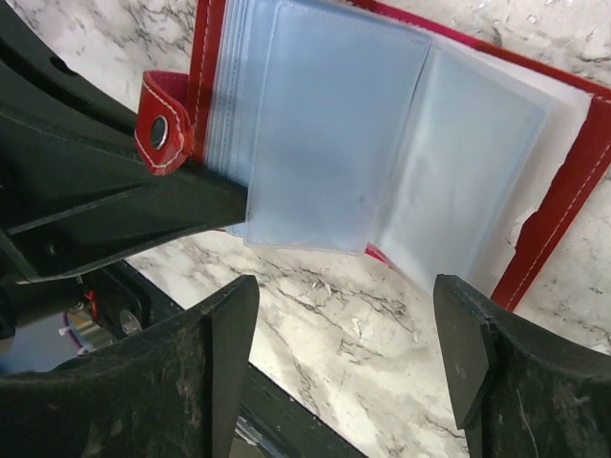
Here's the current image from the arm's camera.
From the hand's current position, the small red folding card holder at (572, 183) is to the right.
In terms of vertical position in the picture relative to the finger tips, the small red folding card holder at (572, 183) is further up.
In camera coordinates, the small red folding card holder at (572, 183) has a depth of 15.0 cm.
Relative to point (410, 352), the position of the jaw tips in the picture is higher.
